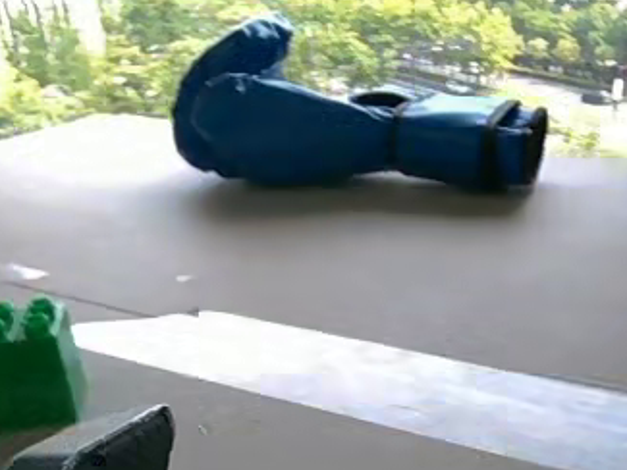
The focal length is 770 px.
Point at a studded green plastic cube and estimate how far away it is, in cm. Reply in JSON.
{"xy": [26, 357], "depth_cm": 27.8}
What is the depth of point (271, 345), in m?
0.343
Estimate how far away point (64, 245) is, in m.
0.478
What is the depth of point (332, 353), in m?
0.335
